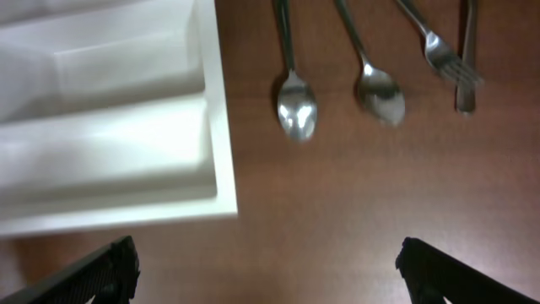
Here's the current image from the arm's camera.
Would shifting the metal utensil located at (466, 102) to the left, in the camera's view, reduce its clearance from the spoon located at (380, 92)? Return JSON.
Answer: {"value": "yes"}
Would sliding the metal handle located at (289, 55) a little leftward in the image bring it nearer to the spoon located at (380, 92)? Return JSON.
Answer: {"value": "no"}
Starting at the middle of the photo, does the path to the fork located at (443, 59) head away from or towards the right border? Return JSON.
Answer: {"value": "towards"}
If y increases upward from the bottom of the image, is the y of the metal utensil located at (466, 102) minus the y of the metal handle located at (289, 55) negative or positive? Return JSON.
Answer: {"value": "negative"}
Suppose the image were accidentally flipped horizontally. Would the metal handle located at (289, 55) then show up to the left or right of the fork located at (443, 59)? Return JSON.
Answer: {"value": "right"}
